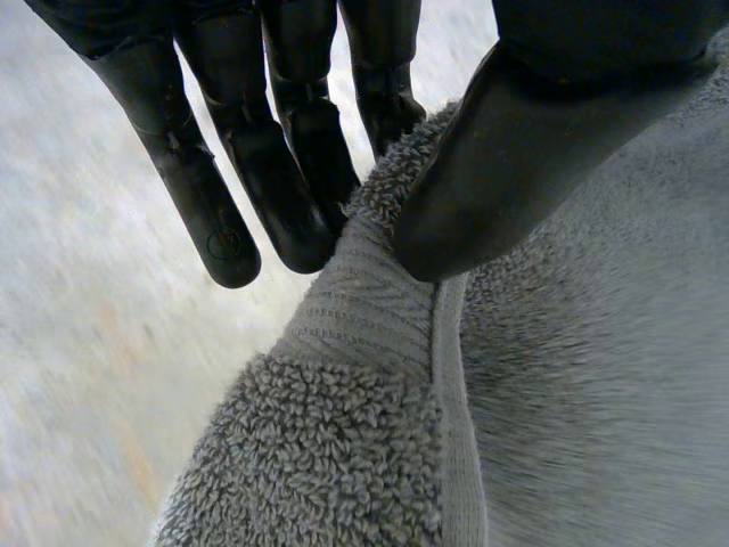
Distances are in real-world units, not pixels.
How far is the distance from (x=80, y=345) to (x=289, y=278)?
0.909 ft

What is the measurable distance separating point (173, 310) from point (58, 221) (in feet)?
0.744

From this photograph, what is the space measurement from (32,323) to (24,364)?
0.054 metres

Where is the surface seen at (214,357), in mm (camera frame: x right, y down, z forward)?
(-192, 102, 569)

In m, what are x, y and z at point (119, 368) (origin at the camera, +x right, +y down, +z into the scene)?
(-0.308, 0.114, 0.554)

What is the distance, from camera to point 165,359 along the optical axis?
563mm

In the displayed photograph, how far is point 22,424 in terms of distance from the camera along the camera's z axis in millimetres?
522

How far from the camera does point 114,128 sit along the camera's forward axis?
0.712 m

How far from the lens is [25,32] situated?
786mm

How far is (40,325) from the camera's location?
1.874 feet

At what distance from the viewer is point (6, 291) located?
587 mm

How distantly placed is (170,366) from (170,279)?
0.121 m

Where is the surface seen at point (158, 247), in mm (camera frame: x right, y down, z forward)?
(-291, -41, 627)

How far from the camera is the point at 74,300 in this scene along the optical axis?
58.7cm

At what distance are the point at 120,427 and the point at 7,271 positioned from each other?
0.911 feet

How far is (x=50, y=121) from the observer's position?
70.8cm

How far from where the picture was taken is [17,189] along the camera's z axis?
652 mm

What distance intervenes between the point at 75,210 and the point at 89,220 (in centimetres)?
2.9
